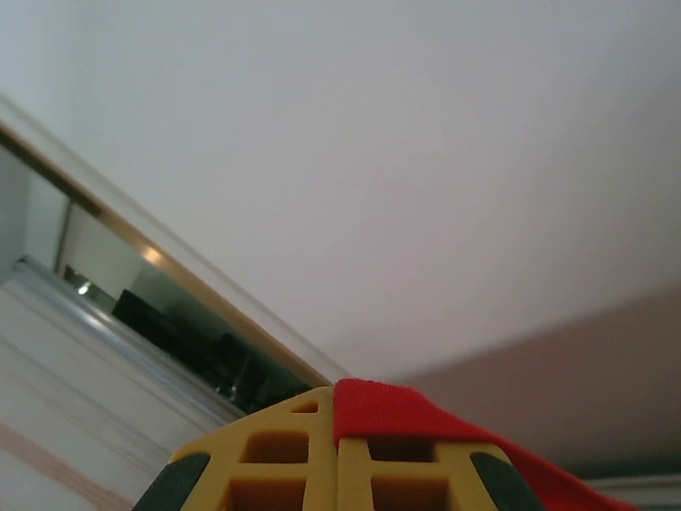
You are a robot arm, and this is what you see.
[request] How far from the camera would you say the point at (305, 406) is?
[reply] around 8.1 cm
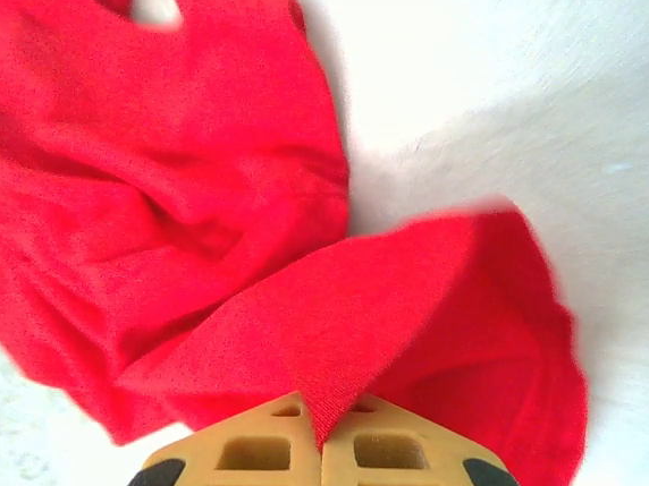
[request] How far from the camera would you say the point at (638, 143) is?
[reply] around 13.1 cm
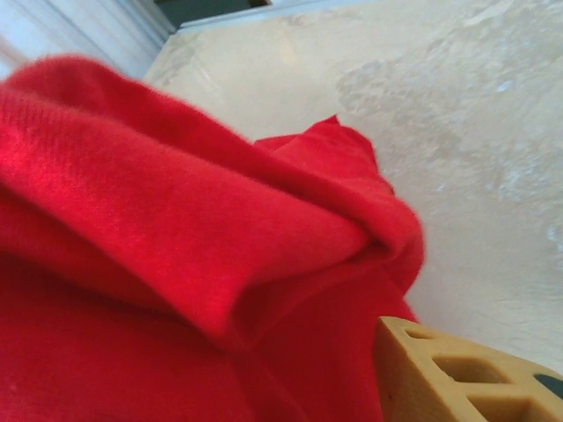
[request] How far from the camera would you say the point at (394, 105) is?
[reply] around 37.1 cm
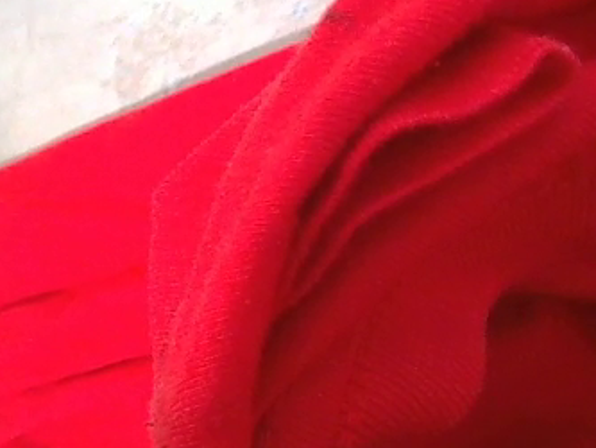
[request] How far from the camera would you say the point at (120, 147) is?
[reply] around 35.8 cm
